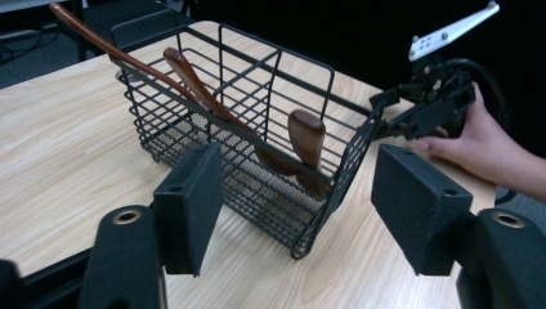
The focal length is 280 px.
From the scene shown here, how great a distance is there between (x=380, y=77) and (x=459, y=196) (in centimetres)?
137.8

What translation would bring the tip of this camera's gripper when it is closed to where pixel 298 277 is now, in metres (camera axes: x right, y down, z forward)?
(0.012, 0.100, 0.128)

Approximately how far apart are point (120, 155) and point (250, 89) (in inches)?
8.29

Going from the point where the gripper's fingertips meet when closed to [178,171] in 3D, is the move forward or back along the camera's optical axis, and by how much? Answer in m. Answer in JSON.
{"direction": "back", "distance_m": 0.031}

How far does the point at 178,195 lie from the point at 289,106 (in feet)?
1.169

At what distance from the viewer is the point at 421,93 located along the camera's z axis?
1.138 feet

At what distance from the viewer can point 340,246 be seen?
265mm

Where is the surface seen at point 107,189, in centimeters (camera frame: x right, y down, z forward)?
(-16.7, 3.6, 28.1)

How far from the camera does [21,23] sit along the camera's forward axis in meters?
1.549

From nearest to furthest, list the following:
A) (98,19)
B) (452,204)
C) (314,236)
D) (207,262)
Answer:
(452,204) → (314,236) → (207,262) → (98,19)

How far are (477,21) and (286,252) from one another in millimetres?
304

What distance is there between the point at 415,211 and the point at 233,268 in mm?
194

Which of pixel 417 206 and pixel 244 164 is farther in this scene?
pixel 244 164

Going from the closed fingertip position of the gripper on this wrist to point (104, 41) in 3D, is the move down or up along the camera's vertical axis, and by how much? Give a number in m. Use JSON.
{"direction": "up", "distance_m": 0.091}

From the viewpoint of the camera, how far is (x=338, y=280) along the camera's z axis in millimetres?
242

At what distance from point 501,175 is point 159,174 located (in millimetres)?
386

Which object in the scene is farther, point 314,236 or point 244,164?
point 244,164

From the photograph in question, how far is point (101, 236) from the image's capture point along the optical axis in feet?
0.199

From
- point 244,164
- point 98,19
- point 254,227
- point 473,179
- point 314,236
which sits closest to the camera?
point 314,236

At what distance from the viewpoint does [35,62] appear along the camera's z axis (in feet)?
4.676

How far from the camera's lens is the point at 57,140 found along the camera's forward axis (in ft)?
1.049

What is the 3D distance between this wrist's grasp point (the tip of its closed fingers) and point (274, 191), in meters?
0.182

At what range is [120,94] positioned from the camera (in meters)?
0.392

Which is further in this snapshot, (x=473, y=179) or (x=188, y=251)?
(x=473, y=179)

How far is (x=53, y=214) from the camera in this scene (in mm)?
257

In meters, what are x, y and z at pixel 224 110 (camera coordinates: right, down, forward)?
(-0.029, -0.028, 0.175)

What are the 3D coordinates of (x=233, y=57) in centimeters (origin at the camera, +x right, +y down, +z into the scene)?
(-6.9, -17.6, 50.6)
